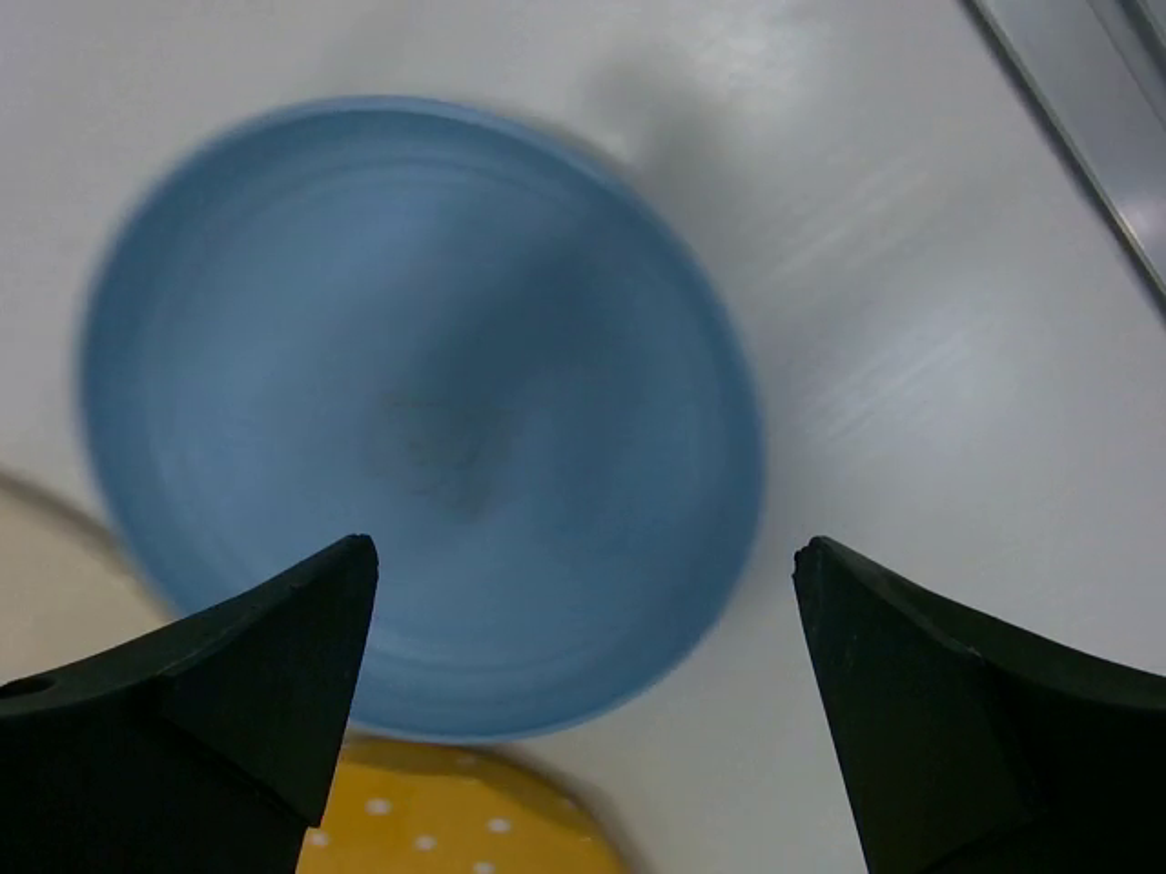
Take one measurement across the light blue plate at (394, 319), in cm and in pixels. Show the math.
True size: about 19.9 cm
Edges: (129, 225), (726, 598)
Apparent size = sqrt((726 - 129)^2 + (598 - 225)^2) = 704 px
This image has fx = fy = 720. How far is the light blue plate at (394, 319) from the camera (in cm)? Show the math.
Depth = focal length * true size / apparent size = 720 * 19.9 / 704 = 20.4 cm
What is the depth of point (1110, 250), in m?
0.19
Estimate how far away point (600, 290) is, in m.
0.20
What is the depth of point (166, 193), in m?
0.18
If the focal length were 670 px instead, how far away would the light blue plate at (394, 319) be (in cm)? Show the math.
Depth = focal length * true size / apparent size = 670 * 19.9 / 704 = 18.9 cm
